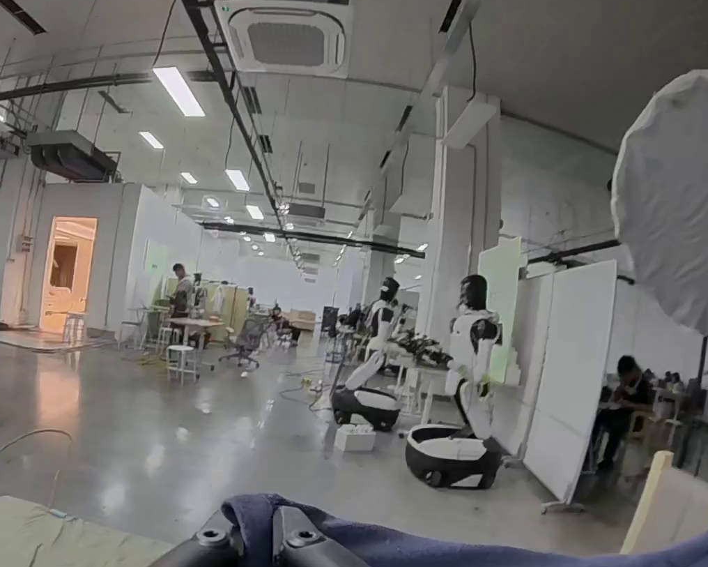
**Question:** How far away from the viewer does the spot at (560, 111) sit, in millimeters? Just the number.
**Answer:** 5908

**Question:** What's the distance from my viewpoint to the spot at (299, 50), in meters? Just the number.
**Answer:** 3.001

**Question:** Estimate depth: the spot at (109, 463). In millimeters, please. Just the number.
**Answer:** 1972

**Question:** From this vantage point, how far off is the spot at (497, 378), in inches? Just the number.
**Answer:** 142.3

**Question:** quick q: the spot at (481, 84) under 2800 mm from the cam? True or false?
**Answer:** False

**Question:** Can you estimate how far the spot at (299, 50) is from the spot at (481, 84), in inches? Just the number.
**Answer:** 156.7

